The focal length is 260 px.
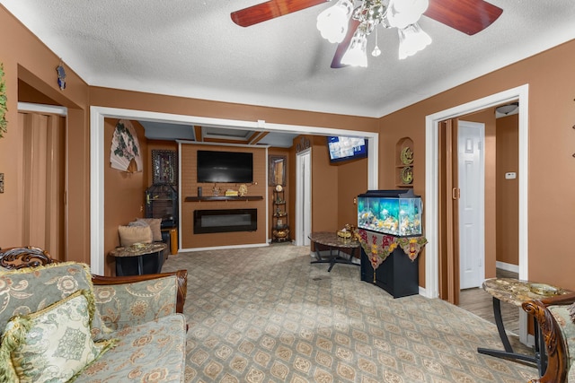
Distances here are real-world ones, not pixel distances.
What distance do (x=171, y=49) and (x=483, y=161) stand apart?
3.98m

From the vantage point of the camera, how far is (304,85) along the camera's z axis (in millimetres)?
2984

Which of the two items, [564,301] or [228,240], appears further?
[228,240]

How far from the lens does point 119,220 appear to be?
11.9 feet

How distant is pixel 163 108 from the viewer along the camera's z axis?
9.70ft

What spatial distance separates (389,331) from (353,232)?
211 centimetres

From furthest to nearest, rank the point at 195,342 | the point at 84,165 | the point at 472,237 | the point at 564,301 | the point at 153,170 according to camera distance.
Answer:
the point at 153,170 → the point at 472,237 → the point at 84,165 → the point at 195,342 → the point at 564,301

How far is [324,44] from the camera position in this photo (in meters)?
2.12

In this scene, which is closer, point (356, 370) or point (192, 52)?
point (356, 370)

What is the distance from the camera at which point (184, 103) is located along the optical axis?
3033 mm

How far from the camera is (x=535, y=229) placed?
6.86ft

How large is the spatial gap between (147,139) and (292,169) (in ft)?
11.1

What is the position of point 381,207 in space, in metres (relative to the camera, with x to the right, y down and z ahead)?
(1.23, 0.21, 3.36)

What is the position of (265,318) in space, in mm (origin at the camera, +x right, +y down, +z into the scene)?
(-220, 1274, 2570)

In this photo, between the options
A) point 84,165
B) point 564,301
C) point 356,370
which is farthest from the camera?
point 84,165

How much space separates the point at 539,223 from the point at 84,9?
3.70 metres

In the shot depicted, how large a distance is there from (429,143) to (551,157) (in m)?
1.14

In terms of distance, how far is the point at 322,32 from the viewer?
1.19 metres

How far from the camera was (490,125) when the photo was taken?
3535 millimetres

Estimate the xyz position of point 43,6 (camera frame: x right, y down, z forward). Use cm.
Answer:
(-158, -120, 167)

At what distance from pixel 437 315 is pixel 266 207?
4295 millimetres

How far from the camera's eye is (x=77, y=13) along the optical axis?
5.73 feet

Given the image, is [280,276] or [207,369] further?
[280,276]
